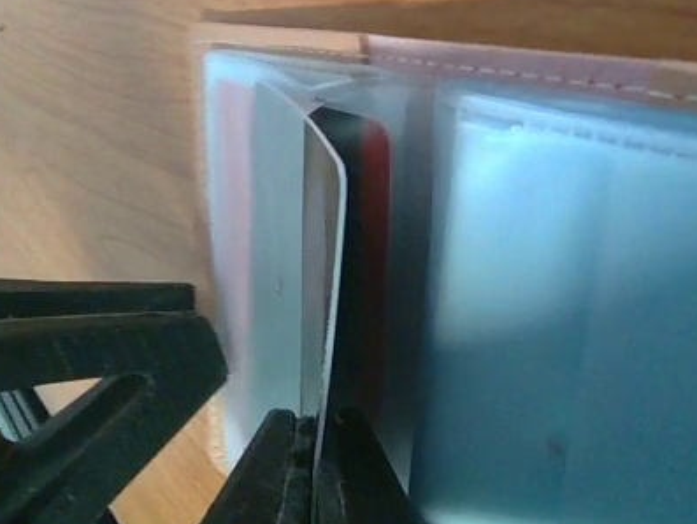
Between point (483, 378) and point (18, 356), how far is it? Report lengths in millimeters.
Roughly 80 mm.
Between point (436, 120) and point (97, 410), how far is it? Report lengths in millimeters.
Roughly 106 mm.
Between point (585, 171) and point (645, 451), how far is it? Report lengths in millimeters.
Roughly 31 mm.
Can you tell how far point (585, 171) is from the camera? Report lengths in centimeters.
Roughly 7.5 cm.
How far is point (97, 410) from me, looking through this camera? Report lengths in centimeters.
Roughly 15.4 cm.
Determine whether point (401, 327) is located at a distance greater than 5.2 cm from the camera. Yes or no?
Yes.
